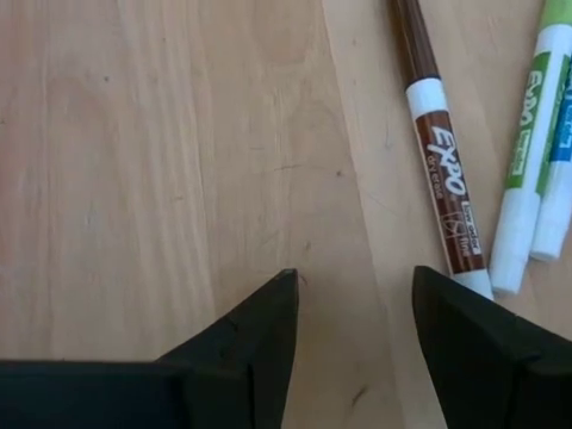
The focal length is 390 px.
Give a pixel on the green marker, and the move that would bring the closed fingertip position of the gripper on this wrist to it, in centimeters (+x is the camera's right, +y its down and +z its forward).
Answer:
[527, 143], offset (5.5, -4.1, 0.5)

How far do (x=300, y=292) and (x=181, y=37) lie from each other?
0.095 meters

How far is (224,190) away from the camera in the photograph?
12.0cm

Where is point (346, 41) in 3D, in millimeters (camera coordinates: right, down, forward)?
(21, -60, 132)

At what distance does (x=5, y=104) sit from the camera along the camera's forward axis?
0.130m

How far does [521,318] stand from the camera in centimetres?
7.0

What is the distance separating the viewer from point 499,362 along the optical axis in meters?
0.061

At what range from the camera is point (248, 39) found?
0.133 metres

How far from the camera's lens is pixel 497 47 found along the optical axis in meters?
0.129

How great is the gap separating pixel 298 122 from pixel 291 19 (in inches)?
1.55

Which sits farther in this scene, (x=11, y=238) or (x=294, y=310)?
(x=11, y=238)

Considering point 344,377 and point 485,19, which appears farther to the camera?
point 485,19

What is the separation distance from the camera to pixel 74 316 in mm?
113

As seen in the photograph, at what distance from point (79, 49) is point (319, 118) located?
85 millimetres

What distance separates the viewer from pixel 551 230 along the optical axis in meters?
0.106

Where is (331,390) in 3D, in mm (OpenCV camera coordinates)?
(13, 48, 105)

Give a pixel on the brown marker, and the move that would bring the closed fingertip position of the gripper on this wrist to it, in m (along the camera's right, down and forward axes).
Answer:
(437,156), offset (0.026, -0.036, 0.004)

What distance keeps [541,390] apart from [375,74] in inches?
4.15

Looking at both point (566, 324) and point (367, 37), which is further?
point (367, 37)

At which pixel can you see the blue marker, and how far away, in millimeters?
(569, 119), 111 millimeters
